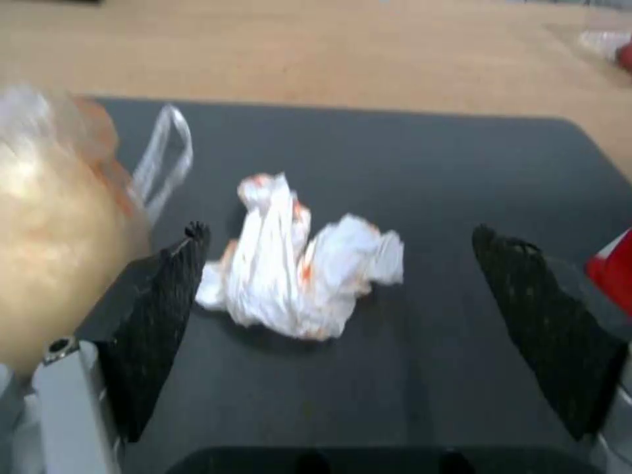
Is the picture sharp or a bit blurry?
A bit blurry
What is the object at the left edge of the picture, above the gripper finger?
It is a clear plastic bag with something pale yellowish inside.
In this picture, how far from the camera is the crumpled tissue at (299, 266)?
About 14.0cm.
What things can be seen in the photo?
Crumpled tissue, tied plastic bag, dark mat, gripper fingers, partial red-and-white object, wooden surface
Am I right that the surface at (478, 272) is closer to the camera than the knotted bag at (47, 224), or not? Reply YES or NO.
NO.
